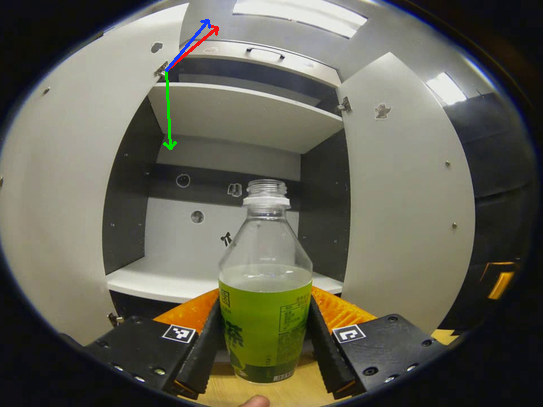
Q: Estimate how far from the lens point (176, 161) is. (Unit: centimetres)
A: 47.0
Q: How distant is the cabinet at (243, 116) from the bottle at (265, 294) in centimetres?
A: 43.3
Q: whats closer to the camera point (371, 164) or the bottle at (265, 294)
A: bottle at (265, 294)
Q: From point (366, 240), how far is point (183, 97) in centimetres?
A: 50.1
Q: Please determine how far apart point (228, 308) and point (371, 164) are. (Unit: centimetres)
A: 34.4
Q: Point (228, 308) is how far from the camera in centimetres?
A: 8.7
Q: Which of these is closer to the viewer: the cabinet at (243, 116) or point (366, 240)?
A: point (366, 240)
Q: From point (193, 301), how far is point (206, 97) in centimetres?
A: 40.9
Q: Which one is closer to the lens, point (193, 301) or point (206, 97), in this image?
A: point (193, 301)
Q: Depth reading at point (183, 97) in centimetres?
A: 30.4
